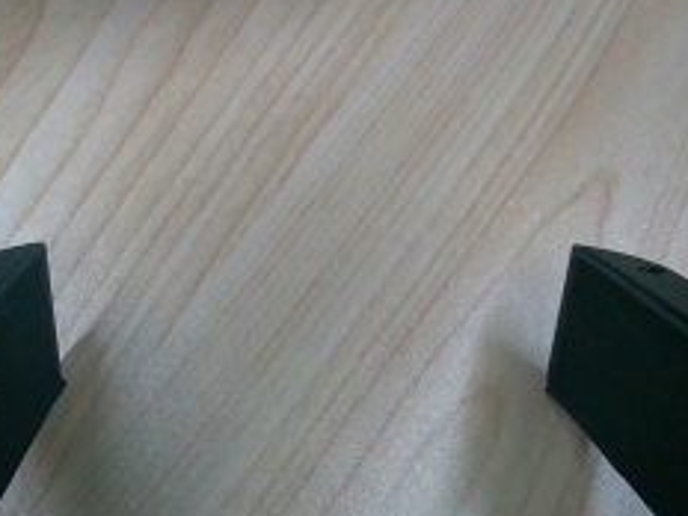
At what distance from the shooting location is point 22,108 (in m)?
0.12

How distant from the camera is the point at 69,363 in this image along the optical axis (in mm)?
97

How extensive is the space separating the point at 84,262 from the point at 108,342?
1.6 centimetres

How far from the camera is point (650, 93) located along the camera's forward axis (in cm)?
13.9

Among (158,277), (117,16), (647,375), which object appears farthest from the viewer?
(117,16)

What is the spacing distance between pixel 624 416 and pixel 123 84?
0.10m

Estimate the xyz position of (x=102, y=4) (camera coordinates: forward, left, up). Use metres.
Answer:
(0.133, 0.052, 0.054)

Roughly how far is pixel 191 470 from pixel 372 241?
0.05 metres

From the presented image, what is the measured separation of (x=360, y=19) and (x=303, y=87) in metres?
0.02

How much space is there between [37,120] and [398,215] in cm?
7.1

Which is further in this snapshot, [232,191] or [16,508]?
[232,191]

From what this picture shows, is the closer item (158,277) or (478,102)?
(158,277)

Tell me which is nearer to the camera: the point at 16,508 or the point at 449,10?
the point at 16,508

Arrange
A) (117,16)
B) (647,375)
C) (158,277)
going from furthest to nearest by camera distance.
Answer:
(117,16) → (158,277) → (647,375)

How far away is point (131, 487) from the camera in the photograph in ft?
0.30

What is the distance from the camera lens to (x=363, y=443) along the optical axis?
98 millimetres

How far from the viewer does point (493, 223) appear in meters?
0.12

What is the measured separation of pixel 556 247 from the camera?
11.9cm

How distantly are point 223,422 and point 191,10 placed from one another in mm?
88

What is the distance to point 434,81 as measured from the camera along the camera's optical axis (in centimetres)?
13.4

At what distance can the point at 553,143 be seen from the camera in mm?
130

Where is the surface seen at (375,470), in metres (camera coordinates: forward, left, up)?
(0.097, -0.004, -0.032)

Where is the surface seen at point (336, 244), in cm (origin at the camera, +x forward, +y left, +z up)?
(11.4, 0.2, 0.2)
